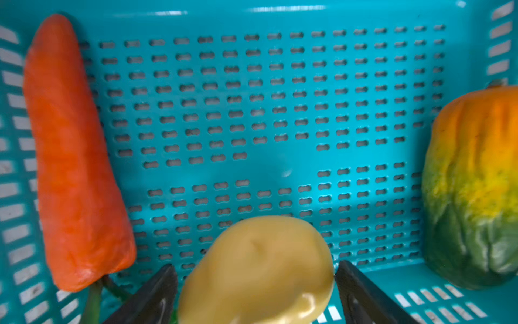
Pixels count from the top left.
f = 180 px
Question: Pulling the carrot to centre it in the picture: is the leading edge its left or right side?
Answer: right

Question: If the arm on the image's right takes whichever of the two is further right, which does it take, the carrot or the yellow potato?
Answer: the yellow potato

